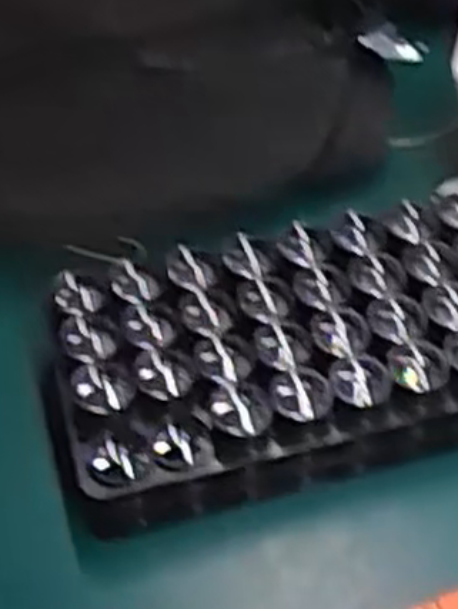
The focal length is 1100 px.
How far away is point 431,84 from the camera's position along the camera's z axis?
0.599 m

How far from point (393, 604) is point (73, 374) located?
15.3 cm

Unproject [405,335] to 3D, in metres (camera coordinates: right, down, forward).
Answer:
(0.069, 0.012, 0.425)

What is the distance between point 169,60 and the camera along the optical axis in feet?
1.789

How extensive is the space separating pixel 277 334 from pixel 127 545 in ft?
0.337

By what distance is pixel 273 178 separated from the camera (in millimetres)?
520

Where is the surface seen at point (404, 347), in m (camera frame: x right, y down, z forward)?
(0.068, 0.017, 0.422)

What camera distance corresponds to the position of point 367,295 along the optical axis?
0.439 metres

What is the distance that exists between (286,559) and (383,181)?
0.210 metres

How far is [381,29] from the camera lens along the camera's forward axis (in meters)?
0.599

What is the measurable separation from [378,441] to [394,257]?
0.077 metres

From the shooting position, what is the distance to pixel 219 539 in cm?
43.6

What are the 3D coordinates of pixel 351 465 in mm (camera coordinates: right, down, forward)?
(49, 64, 432)

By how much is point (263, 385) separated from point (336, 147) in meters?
0.175

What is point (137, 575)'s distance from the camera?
43.0cm

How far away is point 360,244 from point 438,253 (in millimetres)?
32

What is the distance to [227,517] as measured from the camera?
437 millimetres

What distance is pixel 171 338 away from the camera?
1.419 feet
